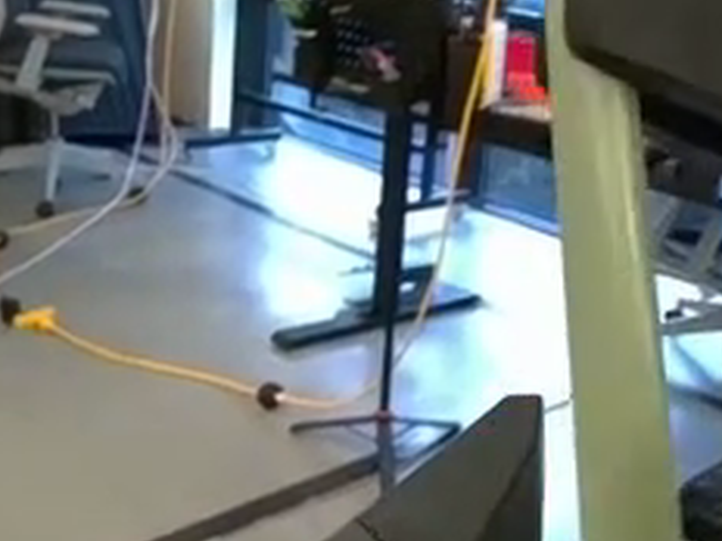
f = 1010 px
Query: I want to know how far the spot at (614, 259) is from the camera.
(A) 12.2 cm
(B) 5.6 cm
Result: A
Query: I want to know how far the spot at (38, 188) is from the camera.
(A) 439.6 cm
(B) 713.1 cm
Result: A
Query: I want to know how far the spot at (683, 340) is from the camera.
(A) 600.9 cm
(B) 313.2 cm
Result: B
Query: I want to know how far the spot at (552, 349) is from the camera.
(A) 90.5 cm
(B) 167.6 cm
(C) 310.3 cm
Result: C
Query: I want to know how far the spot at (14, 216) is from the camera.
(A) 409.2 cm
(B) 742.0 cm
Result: A
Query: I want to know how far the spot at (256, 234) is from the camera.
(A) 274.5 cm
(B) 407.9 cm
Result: B
